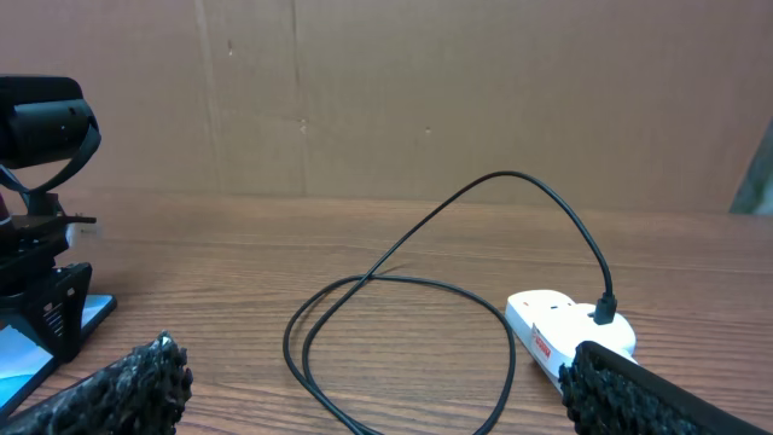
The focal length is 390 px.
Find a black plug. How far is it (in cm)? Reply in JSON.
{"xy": [608, 302], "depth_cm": 27.8}
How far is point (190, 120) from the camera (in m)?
0.609
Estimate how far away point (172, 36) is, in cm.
55.9
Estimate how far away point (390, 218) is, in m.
0.575
